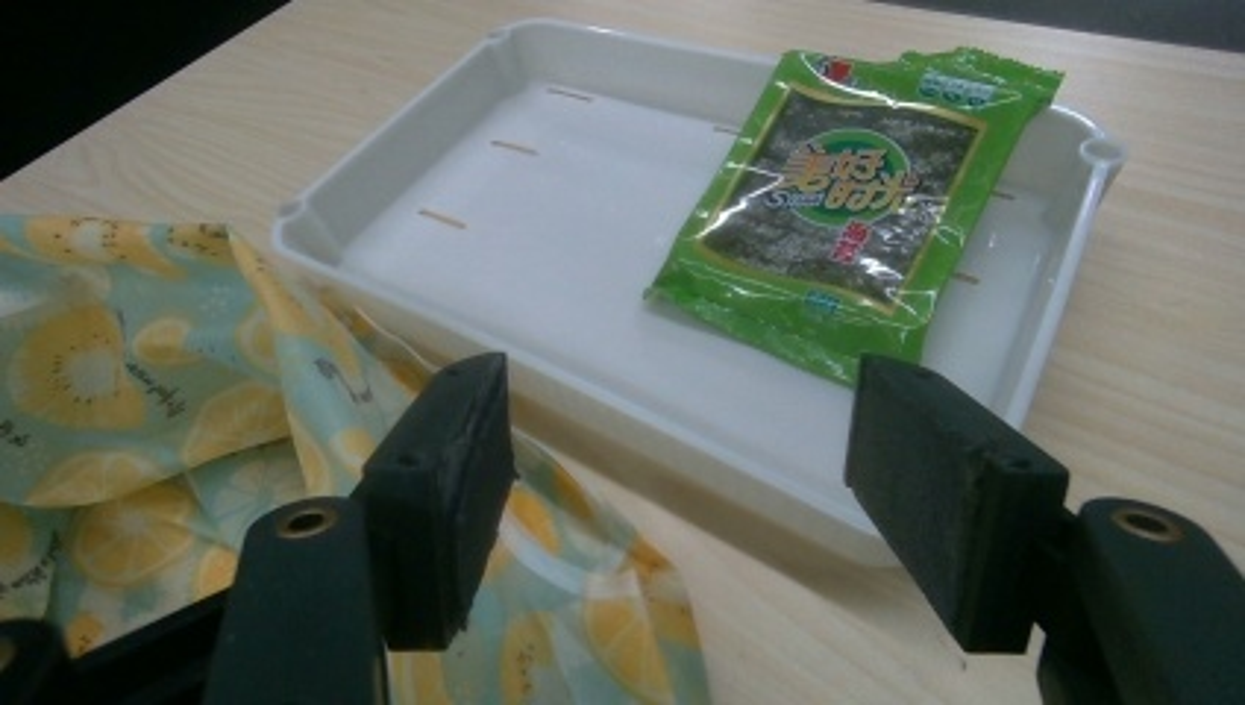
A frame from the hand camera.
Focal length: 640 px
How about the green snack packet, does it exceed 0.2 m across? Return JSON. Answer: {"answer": false}
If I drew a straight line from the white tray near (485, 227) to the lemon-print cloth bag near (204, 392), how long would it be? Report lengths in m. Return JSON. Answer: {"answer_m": 0.153}
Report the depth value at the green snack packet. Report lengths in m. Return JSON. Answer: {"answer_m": 0.255}
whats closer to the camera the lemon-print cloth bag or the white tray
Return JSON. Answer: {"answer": "lemon-print cloth bag"}
